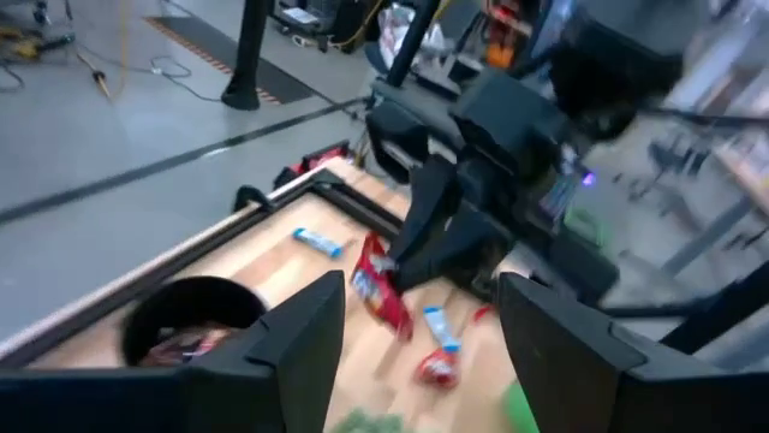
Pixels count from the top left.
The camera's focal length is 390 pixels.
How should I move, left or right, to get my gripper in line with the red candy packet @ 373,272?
Left
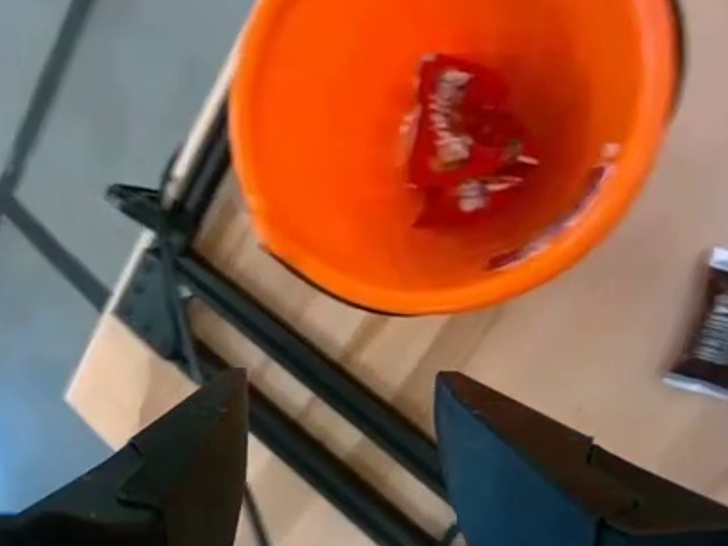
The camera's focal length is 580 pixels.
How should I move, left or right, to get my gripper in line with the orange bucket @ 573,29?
Right
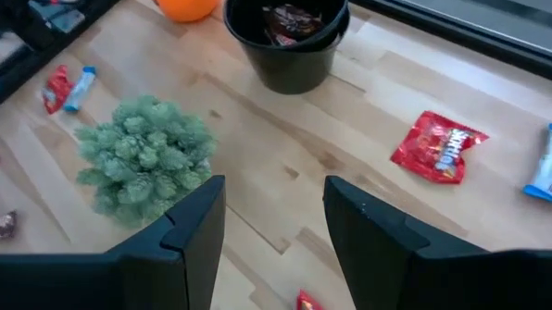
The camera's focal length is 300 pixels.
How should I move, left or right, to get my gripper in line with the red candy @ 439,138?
Right
